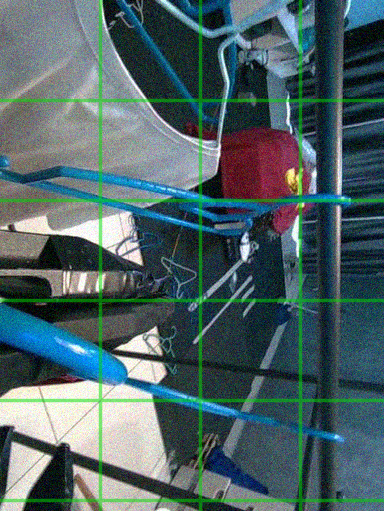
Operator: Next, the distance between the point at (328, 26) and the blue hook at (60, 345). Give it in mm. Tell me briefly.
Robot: Around 257 millimeters.
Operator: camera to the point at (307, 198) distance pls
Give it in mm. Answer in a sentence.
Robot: The depth is 267 millimeters.
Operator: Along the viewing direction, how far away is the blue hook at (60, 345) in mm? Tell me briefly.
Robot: Depth: 60 millimeters.
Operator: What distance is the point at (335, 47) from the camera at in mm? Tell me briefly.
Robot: Estimated at 218 millimeters.
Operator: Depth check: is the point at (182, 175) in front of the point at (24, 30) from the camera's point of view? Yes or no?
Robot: no
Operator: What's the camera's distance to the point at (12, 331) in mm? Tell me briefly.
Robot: About 60 millimeters.
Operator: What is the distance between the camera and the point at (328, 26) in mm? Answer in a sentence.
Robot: It's 215 millimeters away.
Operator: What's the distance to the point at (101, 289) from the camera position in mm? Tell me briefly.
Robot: Depth: 74 millimeters.
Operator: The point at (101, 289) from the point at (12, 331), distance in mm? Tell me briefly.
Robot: Close to 20 millimeters.
